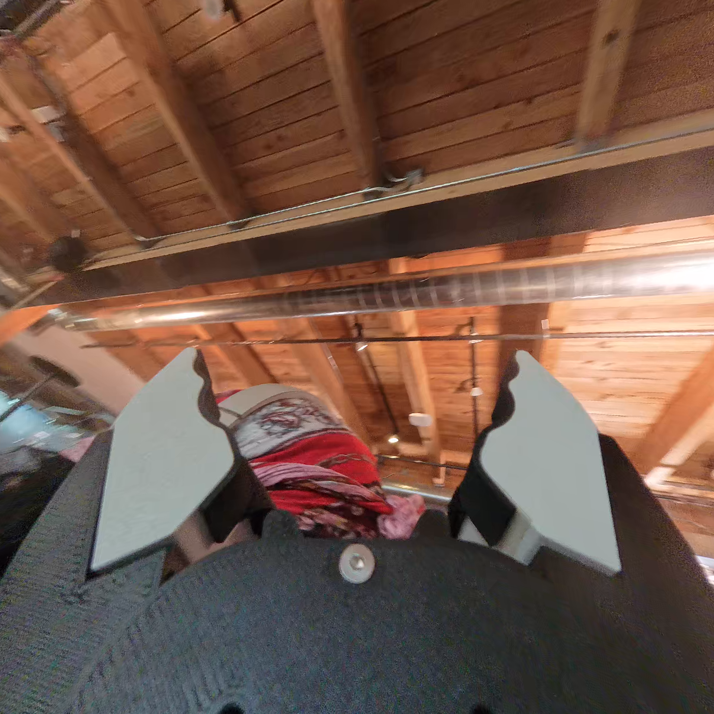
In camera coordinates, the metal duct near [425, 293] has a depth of 1.9 meters.
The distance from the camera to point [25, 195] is 3.1 meters.
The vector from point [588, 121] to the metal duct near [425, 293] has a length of 1.1 meters.
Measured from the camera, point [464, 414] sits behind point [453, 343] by 0.9 meters.
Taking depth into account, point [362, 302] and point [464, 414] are 2.8 meters apart.
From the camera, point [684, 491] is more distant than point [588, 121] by 2.3 meters.
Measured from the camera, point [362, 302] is 2.1 meters away.
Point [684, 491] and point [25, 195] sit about 8.3 meters from each other.
